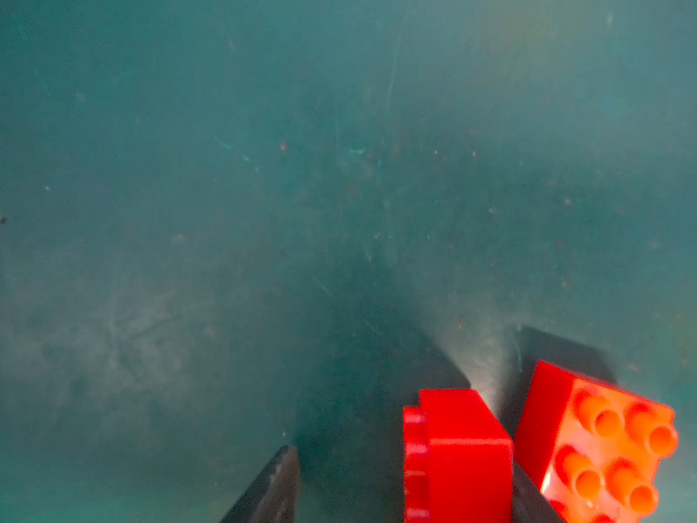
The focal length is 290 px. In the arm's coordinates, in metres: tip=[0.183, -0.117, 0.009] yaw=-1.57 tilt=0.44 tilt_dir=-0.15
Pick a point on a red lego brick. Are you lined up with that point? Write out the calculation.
Red lego brick: at (458, 443)
Spot straight below the gripper: (381, 443)
Error right in the picture ≈ 0.016 m
Error up in the picture ≈ 0.017 m
Picture right, in the arm's axes = (cos(yaw), sin(yaw)) = (cos(-1.57), sin(-1.57)) = (0.001, -1.000)
Picture up, in the arm's axes = (-sin(yaw), cos(yaw)) = (1.000, 0.001)
Move = error right × picture right + error up × picture up = 0.016 × (0.001, -1.000) + 0.017 × (1.000, 0.001) = (0.017, -0.016) m
Goal = tip + move = (0.183, -0.117) + (0.017, -0.016) = (0.200, -0.133) m
Distance to move = √(0.017² + (-0.016)²) = 0.023 m
Lined up (within 0.02 m)? 0.023 ≥ 0.02, so no
